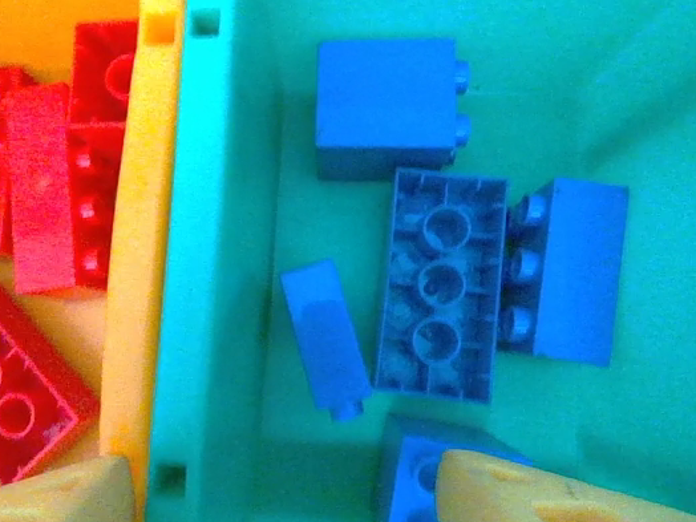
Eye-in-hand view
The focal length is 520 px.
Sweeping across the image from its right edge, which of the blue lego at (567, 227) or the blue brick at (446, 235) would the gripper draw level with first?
the blue lego
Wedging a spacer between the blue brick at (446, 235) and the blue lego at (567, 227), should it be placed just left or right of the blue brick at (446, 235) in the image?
right
